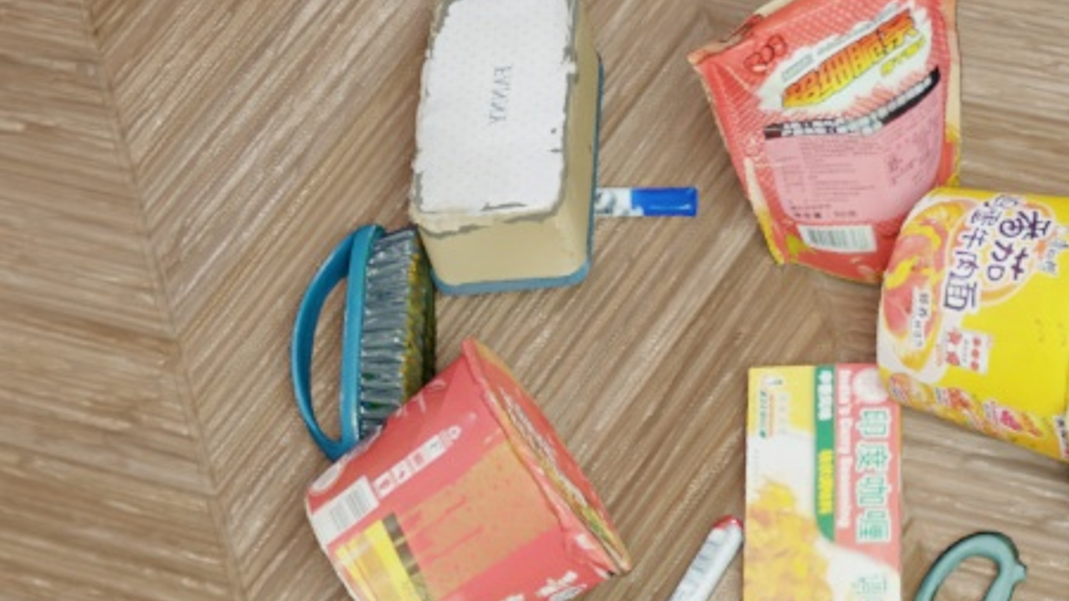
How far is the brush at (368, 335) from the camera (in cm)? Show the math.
Edge pixels: (358, 227), (358, 445)
Actual size parallel to the image plane: about 11.3 cm
Apparent size = 445 - 227 = 218 px
Focal length: about 2180 px
Distance from the camera = focal length * actual size / apparent size = 2180 * 11.3 / 218 = 113.0 cm
